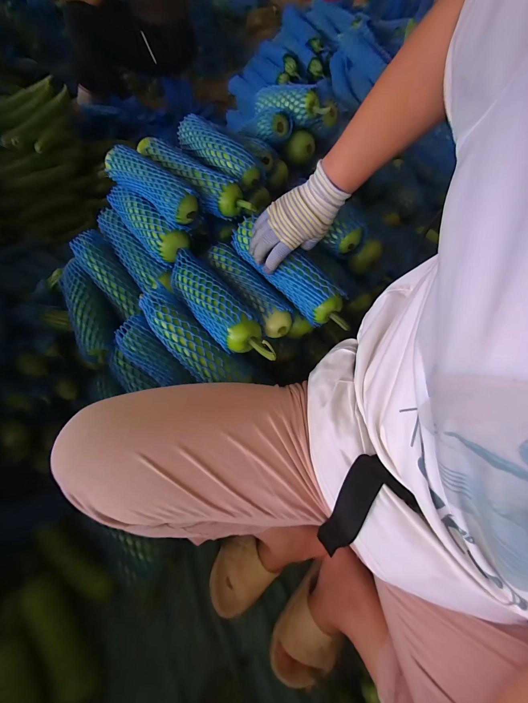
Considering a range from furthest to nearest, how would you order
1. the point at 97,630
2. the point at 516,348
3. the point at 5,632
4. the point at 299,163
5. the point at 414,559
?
the point at 299,163 > the point at 97,630 > the point at 5,632 > the point at 414,559 > the point at 516,348

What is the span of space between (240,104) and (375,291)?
3.349ft

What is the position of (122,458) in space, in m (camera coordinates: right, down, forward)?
(-0.157, 0.119, 0.311)

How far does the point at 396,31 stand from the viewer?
2.950 ft

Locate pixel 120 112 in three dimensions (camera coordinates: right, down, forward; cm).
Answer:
(-55.1, -92.1, 107.4)

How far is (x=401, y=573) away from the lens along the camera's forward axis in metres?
0.26

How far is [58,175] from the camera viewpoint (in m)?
0.96

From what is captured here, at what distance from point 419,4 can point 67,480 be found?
84.08 inches

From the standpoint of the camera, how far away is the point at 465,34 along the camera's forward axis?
0.617ft

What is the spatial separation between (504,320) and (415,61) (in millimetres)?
309

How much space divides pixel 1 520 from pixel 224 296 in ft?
1.84

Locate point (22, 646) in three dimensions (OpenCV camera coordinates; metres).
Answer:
(-0.370, 0.453, 0.428)

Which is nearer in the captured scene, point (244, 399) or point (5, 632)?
point (244, 399)

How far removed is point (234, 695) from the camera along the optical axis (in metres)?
0.45

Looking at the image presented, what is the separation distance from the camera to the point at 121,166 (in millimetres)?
514

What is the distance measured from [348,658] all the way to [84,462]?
1.719ft

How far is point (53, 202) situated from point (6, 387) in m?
0.82

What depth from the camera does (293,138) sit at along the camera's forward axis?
60.2 cm

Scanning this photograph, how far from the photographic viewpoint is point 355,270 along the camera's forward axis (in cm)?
55.6

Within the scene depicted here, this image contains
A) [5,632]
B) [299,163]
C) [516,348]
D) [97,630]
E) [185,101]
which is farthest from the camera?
[185,101]

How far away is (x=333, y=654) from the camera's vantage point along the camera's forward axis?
0.43m

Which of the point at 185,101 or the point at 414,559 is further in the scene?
the point at 185,101

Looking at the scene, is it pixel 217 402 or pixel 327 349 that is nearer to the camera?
pixel 217 402
